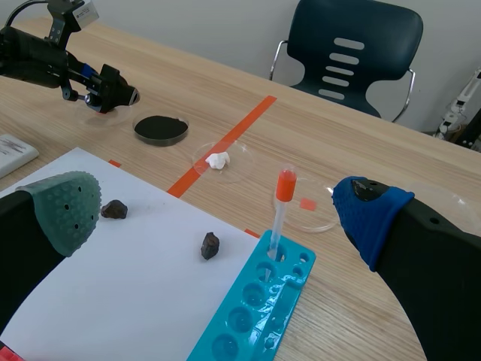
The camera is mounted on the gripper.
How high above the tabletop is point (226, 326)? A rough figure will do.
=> It's 7 centimetres up.
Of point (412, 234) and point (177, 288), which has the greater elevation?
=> Point (412, 234) is higher.
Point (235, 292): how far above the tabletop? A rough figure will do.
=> Its height is 7 centimetres.
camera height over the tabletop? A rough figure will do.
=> It's 29 centimetres up.
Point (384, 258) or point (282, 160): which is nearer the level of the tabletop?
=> Point (282, 160) is lower.
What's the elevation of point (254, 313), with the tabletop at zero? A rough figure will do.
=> Its height is 7 centimetres.
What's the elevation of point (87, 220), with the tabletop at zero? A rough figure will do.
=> It's 21 centimetres up.
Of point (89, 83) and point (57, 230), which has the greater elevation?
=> Point (57, 230) is higher.
